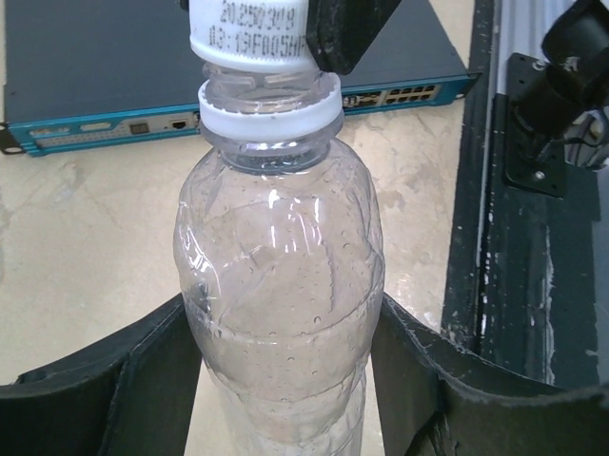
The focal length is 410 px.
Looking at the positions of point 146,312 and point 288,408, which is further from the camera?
point 146,312

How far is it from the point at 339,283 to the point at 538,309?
0.358 metres

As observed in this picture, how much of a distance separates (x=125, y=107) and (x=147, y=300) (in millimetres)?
168

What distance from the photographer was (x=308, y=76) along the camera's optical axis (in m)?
0.083

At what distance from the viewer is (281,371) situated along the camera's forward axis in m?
0.107

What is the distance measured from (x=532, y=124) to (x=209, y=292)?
465mm

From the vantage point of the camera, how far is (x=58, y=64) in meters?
0.365

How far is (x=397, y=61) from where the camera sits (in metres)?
0.432

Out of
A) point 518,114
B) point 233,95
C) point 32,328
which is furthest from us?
point 518,114

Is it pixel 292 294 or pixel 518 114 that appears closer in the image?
pixel 292 294

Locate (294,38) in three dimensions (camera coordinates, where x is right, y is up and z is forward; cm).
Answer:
(-0.2, 3.3, 7.1)

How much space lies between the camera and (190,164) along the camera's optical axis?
394mm

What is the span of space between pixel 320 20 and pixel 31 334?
34.4cm

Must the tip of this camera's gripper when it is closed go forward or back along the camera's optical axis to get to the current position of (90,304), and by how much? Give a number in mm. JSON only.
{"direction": "forward", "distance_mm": 180}

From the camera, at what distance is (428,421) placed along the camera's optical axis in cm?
7.5

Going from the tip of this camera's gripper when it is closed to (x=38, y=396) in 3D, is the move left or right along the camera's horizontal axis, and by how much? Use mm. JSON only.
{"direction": "left", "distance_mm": 32}

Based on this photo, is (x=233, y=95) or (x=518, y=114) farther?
(x=518, y=114)

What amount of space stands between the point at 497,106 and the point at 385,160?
0.170m

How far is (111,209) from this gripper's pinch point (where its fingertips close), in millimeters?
274

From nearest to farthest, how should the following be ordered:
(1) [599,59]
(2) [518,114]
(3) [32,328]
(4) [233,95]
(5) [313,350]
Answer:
(4) [233,95], (5) [313,350], (3) [32,328], (1) [599,59], (2) [518,114]

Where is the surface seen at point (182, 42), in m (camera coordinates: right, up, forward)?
(-0.119, 0.181, 0.399)

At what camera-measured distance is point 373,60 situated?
0.427 meters

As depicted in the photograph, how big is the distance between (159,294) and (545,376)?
1.121 feet

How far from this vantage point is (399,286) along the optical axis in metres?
0.377

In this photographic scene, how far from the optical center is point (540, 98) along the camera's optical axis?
428 mm

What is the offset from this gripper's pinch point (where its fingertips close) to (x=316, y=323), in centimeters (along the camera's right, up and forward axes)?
(0.9, 0.2, -4.7)

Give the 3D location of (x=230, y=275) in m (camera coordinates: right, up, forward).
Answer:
(-0.017, -0.011, 0.096)
